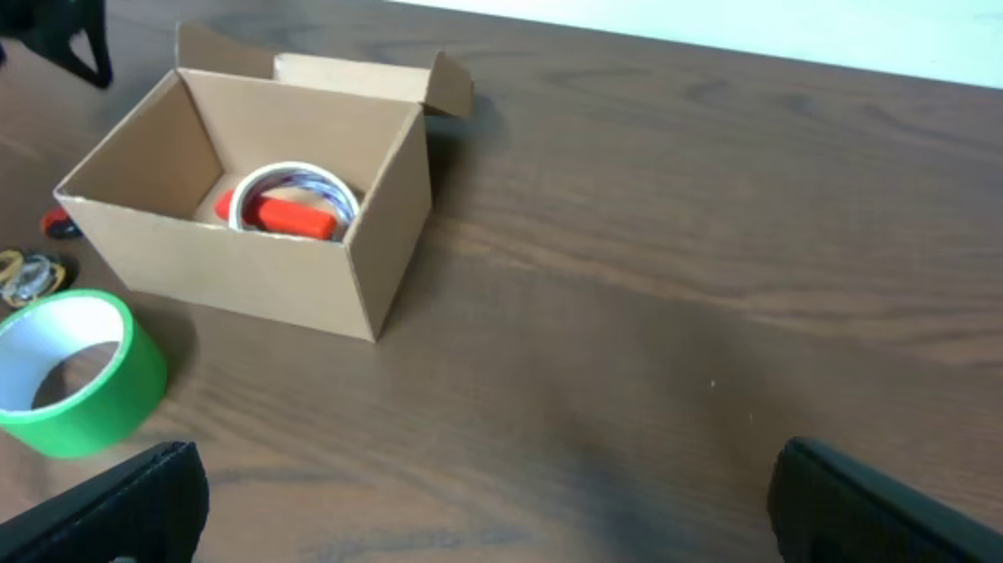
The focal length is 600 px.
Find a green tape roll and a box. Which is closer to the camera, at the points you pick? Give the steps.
Green tape roll: pixel (79, 318), depth ≈ 37.8 cm
Box: pixel (252, 107), depth ≈ 44.3 cm
Depths: 37.8 < 44.3
Closer to the camera: green tape roll
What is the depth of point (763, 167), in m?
0.506
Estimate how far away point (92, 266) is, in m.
0.444
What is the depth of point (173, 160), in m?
0.444
